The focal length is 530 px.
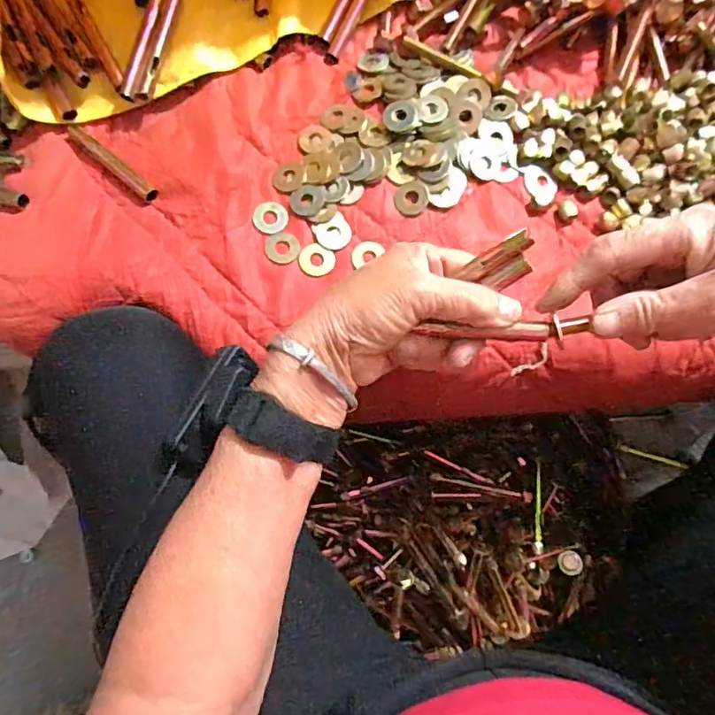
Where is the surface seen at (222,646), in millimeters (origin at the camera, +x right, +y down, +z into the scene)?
(-66, 142, 261)

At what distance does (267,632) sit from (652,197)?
38.1 cm

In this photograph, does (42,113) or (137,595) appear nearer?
(137,595)

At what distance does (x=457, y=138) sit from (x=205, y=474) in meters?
0.30

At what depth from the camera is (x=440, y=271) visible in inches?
12.05

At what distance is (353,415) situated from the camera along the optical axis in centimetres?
60.0

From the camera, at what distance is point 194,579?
264mm

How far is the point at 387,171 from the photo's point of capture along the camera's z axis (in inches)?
15.35

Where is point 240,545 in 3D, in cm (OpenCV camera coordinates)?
(-6.0, 9.6, 27.2)

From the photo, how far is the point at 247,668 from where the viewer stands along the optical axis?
0.27 metres

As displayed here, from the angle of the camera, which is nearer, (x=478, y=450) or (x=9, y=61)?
(x=9, y=61)

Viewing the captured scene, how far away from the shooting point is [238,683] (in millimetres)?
265

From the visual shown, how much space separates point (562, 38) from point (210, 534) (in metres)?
0.45

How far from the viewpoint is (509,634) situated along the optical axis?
22.67 inches

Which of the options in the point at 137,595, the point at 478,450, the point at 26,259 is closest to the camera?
the point at 137,595

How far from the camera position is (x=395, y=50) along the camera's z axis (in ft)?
1.38

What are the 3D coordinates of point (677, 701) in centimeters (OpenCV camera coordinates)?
(32.4, 34.9, 54.0)

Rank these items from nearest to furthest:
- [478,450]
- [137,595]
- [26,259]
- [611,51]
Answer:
[137,595]
[26,259]
[611,51]
[478,450]

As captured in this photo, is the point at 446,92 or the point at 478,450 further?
the point at 478,450

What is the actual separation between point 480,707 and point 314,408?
0.20 meters

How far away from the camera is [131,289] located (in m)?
0.36

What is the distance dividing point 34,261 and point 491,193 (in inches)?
13.00

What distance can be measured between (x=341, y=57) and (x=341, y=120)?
0.203 ft
